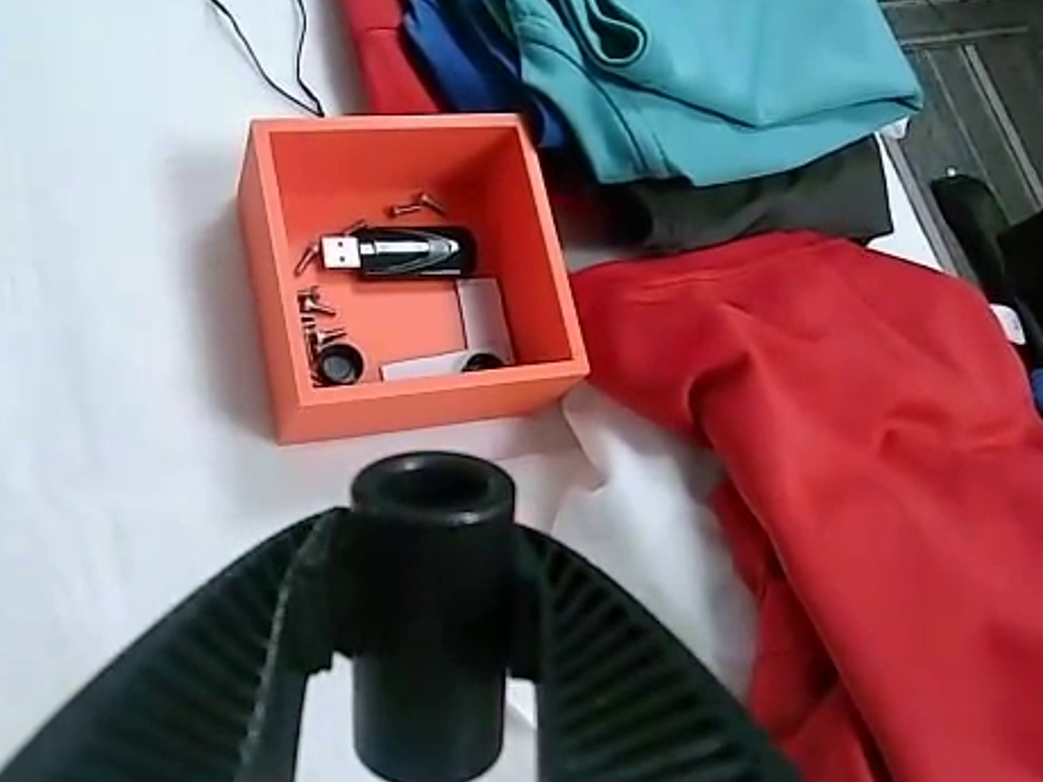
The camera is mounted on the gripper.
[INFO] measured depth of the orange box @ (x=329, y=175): 37 centimetres.
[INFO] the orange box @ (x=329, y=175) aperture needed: 11 centimetres.
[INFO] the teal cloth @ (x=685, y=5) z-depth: 39 centimetres.
